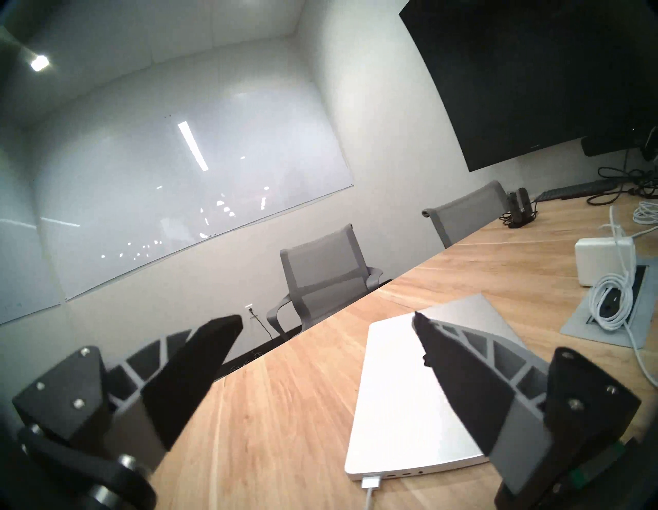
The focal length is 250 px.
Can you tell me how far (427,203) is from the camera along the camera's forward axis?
1.819 m

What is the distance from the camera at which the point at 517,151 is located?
3.171 ft

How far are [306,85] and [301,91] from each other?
0.093 metres

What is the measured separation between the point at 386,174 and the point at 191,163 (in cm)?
175.7

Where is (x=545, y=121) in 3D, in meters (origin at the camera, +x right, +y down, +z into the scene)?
(0.844, -0.507, 0.792)

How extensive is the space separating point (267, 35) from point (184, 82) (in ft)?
3.400

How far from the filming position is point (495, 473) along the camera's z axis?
0.163 metres

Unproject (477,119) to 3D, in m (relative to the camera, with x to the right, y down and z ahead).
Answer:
(0.707, -0.631, 1.069)

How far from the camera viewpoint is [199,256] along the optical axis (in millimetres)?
2167

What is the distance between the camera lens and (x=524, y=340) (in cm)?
30.0

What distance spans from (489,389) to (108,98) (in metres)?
3.257

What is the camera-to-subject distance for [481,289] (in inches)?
19.23

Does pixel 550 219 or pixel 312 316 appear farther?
pixel 312 316

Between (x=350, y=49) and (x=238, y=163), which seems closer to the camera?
(x=350, y=49)

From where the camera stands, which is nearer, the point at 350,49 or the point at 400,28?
the point at 400,28

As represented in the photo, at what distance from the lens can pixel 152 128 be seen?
81.05 inches

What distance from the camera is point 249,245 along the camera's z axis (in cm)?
230.3

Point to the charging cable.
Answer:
(369, 485)
